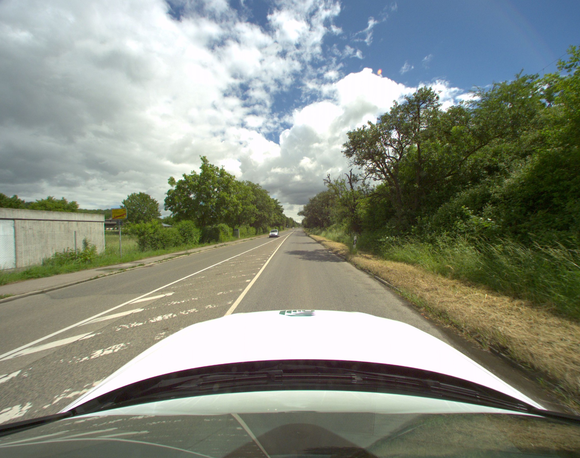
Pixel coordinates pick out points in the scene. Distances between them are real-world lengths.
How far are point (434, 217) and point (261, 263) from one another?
825cm

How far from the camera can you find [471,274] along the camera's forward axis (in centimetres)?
560

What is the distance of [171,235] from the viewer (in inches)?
764

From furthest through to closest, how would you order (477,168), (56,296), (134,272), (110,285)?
1. (477,168)
2. (134,272)
3. (110,285)
4. (56,296)

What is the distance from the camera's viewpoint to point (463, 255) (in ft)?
20.3

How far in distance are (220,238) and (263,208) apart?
28.6 metres

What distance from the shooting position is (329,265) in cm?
884

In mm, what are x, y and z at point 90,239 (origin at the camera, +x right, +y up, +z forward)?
(-14555, -814, 15520)

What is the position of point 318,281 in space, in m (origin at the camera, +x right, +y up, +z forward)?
(0.70, -1.53, 6.25)

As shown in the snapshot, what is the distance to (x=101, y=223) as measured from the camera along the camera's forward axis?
648 inches

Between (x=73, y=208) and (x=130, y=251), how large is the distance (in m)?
60.0

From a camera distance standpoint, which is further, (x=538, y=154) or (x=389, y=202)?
(x=389, y=202)

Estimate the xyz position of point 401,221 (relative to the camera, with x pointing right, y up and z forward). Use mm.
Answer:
(5813, 349, 11699)

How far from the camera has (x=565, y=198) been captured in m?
5.68

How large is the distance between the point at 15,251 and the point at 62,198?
59.8 metres

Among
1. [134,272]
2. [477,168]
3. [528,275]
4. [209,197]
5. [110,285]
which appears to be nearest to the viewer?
[528,275]

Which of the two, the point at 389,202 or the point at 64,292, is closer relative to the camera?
the point at 64,292

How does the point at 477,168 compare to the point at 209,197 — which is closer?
the point at 477,168

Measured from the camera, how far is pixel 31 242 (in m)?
12.1

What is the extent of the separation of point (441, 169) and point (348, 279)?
30.8ft

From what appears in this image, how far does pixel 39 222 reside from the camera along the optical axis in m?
12.5

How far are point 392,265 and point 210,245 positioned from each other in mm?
20213

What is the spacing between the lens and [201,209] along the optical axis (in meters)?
24.6
